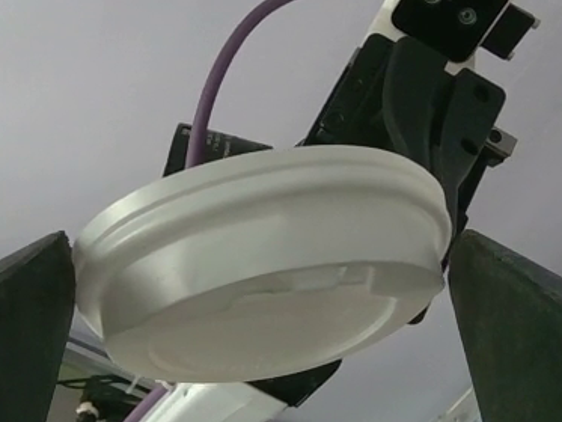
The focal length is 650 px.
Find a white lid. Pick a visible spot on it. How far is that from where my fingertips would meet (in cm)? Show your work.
Where the fingertips would meet: pixel (261, 244), depth ≈ 14.9 cm
White lid: pixel (261, 262), depth ≈ 12.9 cm
Forward = object depth - fingertip depth = 12.9 - 14.9 = -2.0 cm
Right of the fingertips ≈ 0.0 cm
Down from the fingertips ≈ 0.1 cm
Straight-line distance = √(forward² + right² + down²) = √((-2.0)² + 0.0² + 0.1²) = 2.0 cm
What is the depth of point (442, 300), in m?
0.772
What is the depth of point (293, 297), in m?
0.140
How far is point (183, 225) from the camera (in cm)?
13.1
